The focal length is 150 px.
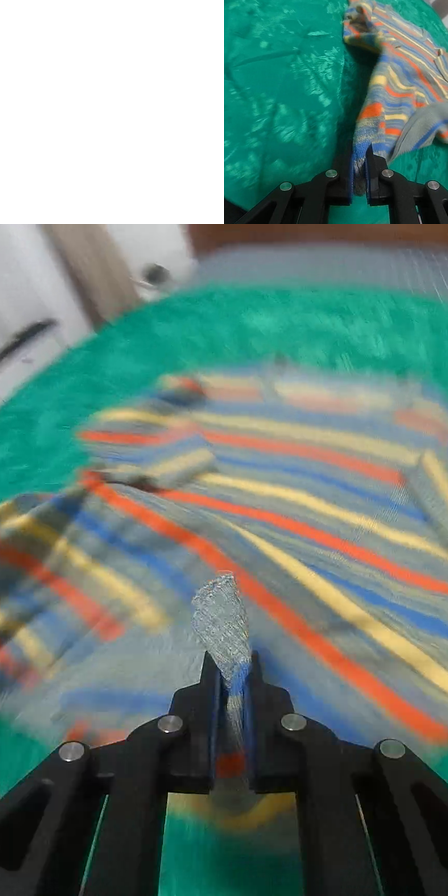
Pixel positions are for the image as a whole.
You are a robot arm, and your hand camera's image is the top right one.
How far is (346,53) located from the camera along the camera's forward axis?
22.9cm

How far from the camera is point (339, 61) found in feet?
0.714

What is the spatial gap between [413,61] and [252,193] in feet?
1.229

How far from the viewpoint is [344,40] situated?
0.773 feet

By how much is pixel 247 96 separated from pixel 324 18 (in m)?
0.198

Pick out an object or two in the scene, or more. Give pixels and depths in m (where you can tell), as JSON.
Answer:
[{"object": "striped shirt", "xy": [404, 71]}, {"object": "green bedspread", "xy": [251, 54], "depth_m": 0.171}]

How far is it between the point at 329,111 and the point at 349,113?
28mm

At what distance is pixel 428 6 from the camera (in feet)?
2.321

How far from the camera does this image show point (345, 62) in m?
0.222

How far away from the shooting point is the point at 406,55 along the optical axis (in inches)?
11.51

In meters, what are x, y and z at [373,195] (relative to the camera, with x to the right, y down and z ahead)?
(0.018, 0.043, 0.066)

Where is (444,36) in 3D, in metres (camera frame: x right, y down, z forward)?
(0.555, -0.401, 0.545)

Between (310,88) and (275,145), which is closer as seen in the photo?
(275,145)

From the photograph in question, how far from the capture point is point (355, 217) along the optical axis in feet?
0.589

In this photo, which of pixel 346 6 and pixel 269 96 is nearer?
pixel 269 96

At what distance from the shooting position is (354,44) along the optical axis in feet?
0.771

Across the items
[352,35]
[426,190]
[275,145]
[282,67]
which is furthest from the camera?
[352,35]

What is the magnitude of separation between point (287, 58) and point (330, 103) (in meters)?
0.087
